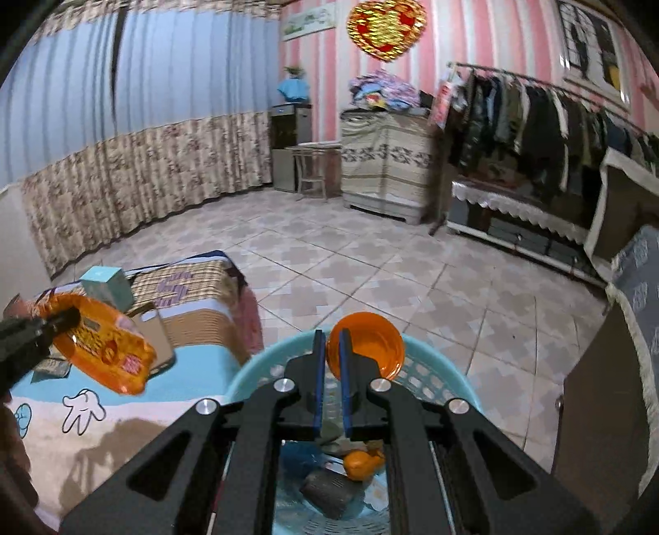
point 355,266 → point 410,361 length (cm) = 111.5
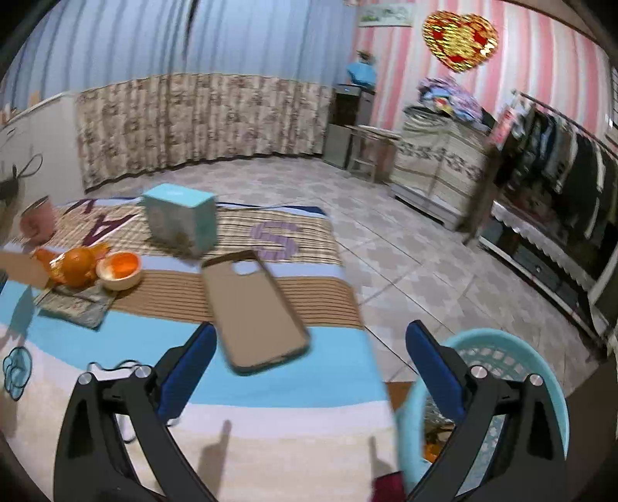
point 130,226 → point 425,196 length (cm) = 198.8
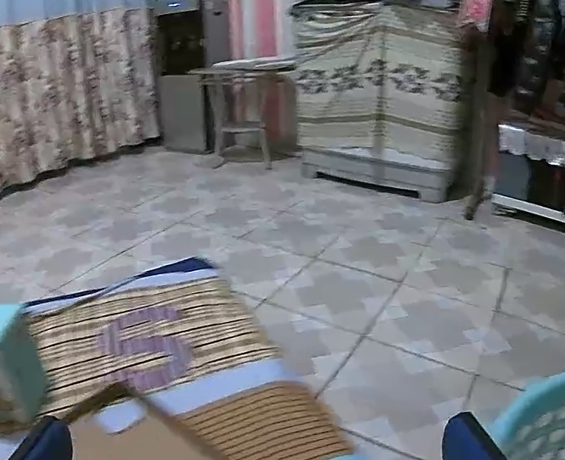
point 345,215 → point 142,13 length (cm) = 197.3
